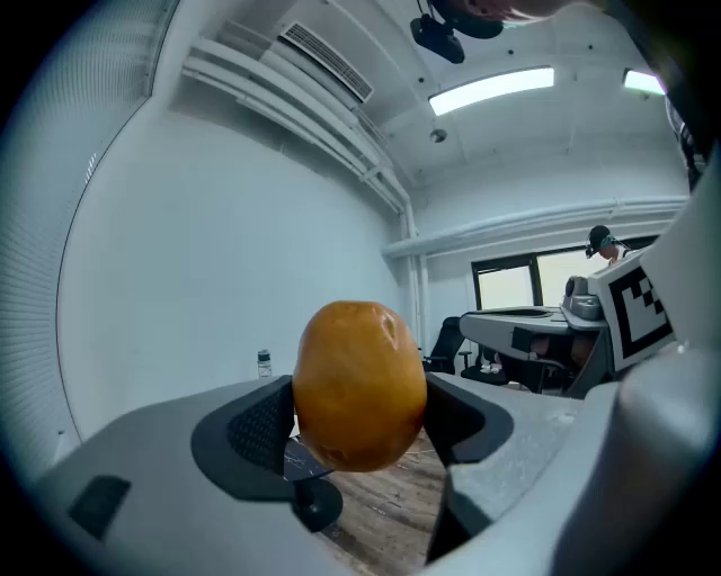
Q1. How far away from the viewer does the food at <358, 384> sit?
A1. It's roughly 0.08 m from the lens.

Q2. Can you estimate how far point <254, 170> is from the food at <358, 384>?
A2. I'd say 1.61 m.

Q3. Could you check if point <420, 241> is closer to the camera than 1.2 m? Yes or no?
A3. no

